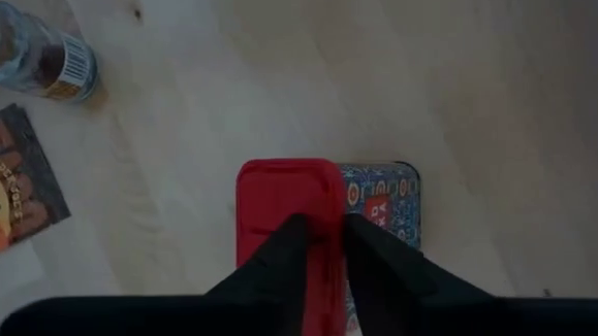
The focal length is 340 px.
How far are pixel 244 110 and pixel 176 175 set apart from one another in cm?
5.7

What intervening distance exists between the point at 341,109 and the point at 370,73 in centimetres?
2.6

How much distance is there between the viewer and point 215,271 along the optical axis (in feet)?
0.66

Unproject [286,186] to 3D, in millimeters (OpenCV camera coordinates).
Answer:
(-4, 6, 104)

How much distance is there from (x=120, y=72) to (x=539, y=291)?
0.913 feet

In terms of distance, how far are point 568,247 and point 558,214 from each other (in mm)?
19

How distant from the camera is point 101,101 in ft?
0.68

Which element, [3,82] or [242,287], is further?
[3,82]

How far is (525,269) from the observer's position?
190mm

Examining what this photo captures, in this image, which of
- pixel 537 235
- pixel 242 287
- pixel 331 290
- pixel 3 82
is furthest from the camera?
pixel 537 235

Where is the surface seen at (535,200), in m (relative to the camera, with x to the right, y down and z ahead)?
(0.133, 0.018, 0.189)

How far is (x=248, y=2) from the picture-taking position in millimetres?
199

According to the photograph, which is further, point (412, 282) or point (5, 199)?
point (5, 199)

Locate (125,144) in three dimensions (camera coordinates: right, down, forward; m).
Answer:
(-0.107, -0.014, 0.205)

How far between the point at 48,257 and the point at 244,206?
17.8cm

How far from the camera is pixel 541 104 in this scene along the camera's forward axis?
18.9cm

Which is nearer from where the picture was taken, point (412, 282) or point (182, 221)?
point (412, 282)

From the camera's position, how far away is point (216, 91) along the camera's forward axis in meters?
0.20

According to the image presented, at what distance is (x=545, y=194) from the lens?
0.19m

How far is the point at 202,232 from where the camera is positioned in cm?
20.2

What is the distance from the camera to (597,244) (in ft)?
0.62

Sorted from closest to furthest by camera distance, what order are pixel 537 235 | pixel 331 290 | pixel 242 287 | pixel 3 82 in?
pixel 242 287, pixel 331 290, pixel 3 82, pixel 537 235

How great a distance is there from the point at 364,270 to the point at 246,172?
5.0cm
